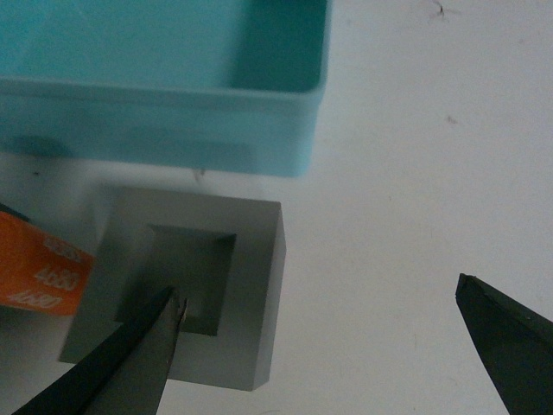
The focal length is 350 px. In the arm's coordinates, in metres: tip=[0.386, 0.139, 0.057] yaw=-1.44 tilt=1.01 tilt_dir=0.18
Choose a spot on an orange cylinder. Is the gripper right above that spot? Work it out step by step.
Orange cylinder: pixel (45, 271)
Going straight down, the gripper lands at: (301, 346)
Error right in the picture ≈ -0.145 m
Error up in the picture ≈ 0.031 m
Picture right, in the arm's axes = (cos(yaw), sin(yaw)) = (cos(-1.44), sin(-1.44)) = (0.130, -0.991)
Picture up, in the arm's axes = (-sin(yaw), cos(yaw)) = (0.991, 0.130)
Move = error right * picture right + error up * picture up = -0.145 * (0.130, -0.991) + 0.031 * (0.991, 0.130) = (0.012, 0.148) m
New position = tip + move = (0.386, 0.139) + (0.012, 0.148) = (0.398, 0.287) m
Distance to move = sqrt(0.012^2 + 0.148^2) = 0.148 m
Lined up (within 0.02 m)? 0.148 >= 0.02, so no
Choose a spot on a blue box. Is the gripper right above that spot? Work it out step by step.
Blue box: pixel (181, 65)
Going straight down, the gripper lands at: (301, 346)
Error right in the picture ≈ -0.113 m
Error up in the picture ≈ 0.256 m
Picture right, in the arm's axes = (cos(yaw), sin(yaw)) = (cos(-1.44), sin(-1.44)) = (0.130, -0.991)
Picture up, in the arm's axes = (-sin(yaw), cos(yaw)) = (0.991, 0.130)
Move = error right * picture right + error up * picture up = -0.113 * (0.130, -0.991) + 0.256 * (0.991, 0.130) = (0.239, 0.145) m
New position = tip + move = (0.386, 0.139) + (0.239, 0.145) = (0.625, 0.284) m
Distance to move = sqrt(0.239^2 + 0.145^2) = 0.280 m
Lined up (within 0.02 m)? 0.280 >= 0.02, so no
